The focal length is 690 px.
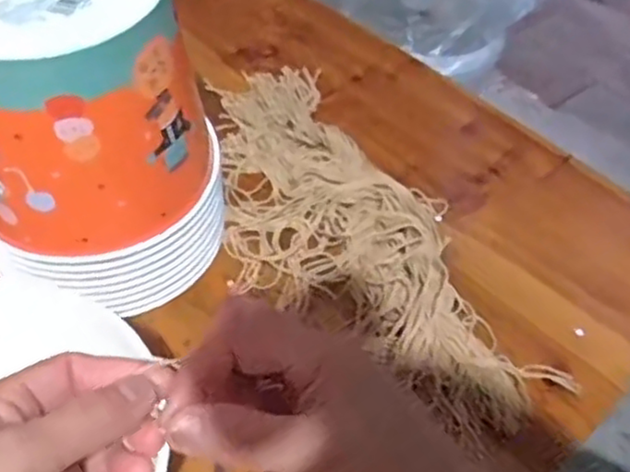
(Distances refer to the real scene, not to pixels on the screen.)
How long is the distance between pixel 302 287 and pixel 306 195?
0.081m

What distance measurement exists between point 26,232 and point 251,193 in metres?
0.182

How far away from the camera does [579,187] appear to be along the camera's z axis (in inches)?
22.03

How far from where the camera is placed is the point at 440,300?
462mm

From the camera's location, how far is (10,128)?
34.7 cm

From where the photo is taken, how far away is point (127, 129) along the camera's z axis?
366 mm

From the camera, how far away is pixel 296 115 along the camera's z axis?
22.64 inches

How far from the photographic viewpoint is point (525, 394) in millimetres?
430

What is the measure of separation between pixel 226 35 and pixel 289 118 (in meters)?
0.150

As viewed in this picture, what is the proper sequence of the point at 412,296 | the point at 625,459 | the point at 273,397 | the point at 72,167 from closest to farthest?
the point at 273,397 → the point at 72,167 → the point at 412,296 → the point at 625,459

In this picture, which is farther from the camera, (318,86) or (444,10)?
(444,10)

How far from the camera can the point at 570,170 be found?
22.45 inches

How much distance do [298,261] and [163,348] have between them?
11.2 cm

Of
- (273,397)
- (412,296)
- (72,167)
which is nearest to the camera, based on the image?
(273,397)

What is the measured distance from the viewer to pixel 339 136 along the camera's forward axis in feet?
1.790

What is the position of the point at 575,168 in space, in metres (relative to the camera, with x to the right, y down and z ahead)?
(0.216, -0.056, 0.572)

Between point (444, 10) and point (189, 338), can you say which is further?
point (444, 10)

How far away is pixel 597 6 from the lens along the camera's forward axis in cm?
225.0

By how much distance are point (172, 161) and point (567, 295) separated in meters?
0.292

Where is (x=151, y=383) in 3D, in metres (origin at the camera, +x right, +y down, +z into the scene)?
(-0.064, 0.058, 0.269)

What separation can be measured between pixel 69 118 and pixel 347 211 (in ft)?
0.731

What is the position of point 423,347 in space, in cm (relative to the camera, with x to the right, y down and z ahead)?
(6.9, 7.1, 43.6)

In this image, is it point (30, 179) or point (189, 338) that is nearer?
point (30, 179)
